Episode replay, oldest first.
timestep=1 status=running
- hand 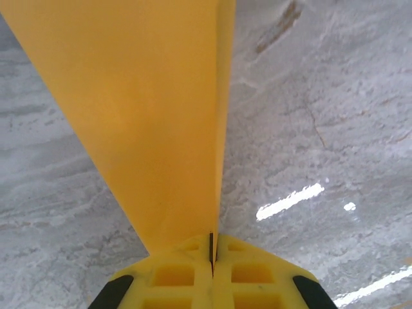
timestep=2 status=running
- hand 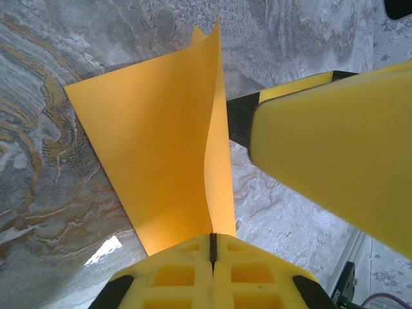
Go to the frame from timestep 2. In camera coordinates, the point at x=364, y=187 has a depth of 4.8 cm.
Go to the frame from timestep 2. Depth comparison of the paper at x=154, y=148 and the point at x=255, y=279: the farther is the paper at x=154, y=148.
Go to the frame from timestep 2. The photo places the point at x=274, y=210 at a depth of 20.3 cm.
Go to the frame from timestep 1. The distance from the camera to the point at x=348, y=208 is 10.4 cm.
